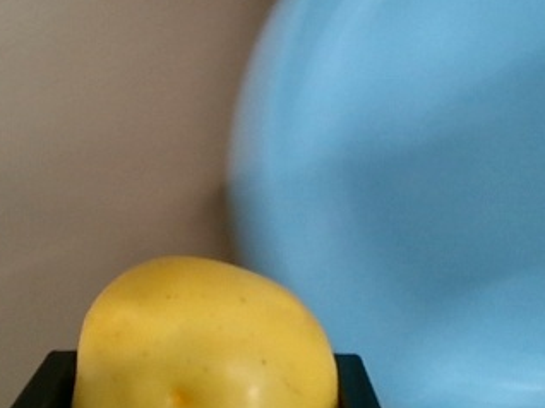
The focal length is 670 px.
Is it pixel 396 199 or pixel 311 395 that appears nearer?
pixel 311 395

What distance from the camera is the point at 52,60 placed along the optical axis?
0.610ft

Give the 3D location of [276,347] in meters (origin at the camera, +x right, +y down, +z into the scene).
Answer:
(0.001, 0.027, 0.127)

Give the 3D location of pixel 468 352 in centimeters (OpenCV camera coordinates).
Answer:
(6.0, 4.5, 21.0)

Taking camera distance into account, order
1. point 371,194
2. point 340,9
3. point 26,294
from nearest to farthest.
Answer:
point 340,9 → point 371,194 → point 26,294

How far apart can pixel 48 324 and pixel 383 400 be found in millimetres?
109

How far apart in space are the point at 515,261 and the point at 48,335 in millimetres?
150

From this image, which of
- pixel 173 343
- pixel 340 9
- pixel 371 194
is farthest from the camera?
pixel 371 194

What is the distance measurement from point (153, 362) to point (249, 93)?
90 mm

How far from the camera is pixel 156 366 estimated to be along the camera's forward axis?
0.399 ft

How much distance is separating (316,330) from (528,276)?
9.5cm

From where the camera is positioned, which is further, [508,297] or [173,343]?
[508,297]

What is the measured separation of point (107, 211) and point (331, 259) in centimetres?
7.0

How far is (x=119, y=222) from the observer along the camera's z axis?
0.20 metres

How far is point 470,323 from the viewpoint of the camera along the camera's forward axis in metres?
0.21

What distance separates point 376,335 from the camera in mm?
205

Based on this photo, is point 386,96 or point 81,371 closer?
point 81,371

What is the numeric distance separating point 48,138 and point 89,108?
0.02 metres

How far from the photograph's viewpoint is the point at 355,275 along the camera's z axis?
0.20m

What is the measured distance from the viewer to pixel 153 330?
0.409 feet

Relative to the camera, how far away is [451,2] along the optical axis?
6.93 inches

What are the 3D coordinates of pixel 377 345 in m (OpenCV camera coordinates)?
(0.032, 0.042, 0.206)

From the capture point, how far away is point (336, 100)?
0.18m
